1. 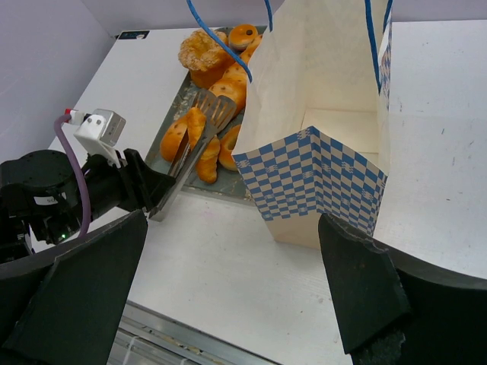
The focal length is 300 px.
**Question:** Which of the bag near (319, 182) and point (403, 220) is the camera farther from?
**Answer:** Point (403, 220), it's more distant.

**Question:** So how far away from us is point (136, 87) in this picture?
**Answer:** 78.8 centimeters, roughly.

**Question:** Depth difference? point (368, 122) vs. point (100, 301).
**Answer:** It's 43.4 centimeters farther away.

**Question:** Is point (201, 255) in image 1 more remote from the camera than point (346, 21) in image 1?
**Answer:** yes

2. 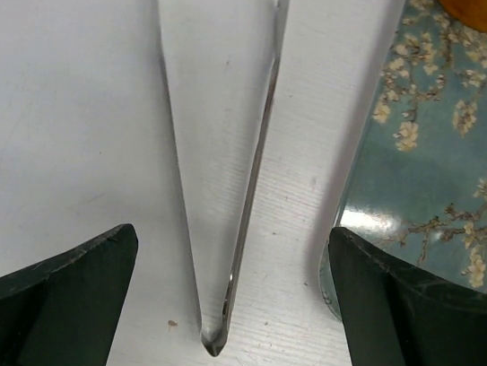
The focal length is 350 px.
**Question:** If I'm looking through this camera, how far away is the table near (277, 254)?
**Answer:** 27.1 centimeters or so.

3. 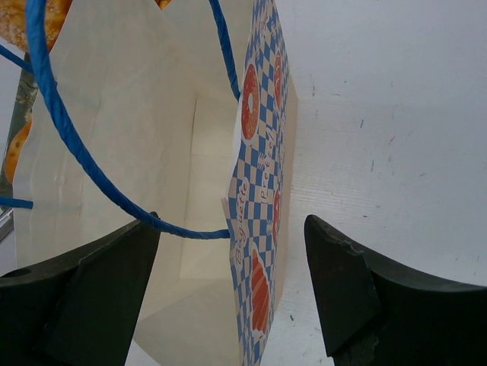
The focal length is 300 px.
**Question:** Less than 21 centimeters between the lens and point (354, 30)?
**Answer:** no

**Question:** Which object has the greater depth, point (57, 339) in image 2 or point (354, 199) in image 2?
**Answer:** Point (354, 199) in image 2 is farther.

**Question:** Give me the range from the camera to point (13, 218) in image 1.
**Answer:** About 33.1 centimeters from the camera.

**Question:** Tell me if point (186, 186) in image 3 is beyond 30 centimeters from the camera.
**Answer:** yes

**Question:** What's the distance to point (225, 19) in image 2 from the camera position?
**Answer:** Its depth is about 27.7 centimeters.

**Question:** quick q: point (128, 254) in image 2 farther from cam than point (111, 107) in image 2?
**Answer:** no

